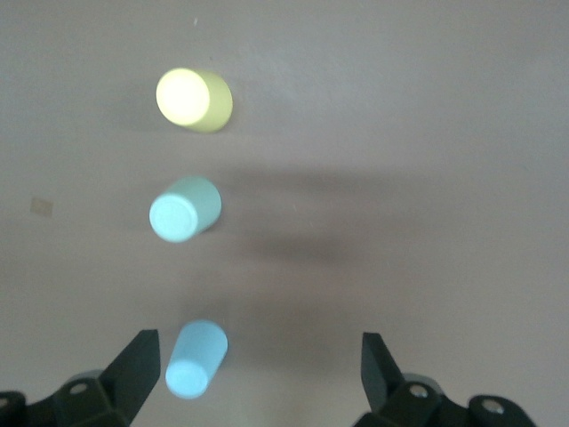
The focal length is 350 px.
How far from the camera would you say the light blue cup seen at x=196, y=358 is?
roughly 45.5 cm
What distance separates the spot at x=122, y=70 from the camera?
roughly 43.0 cm
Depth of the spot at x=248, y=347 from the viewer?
roughly 52.4 cm
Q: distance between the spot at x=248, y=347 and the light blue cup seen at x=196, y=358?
roughly 9.3 cm
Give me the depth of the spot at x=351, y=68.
roughly 42.1 cm
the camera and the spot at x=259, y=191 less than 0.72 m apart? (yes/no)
yes
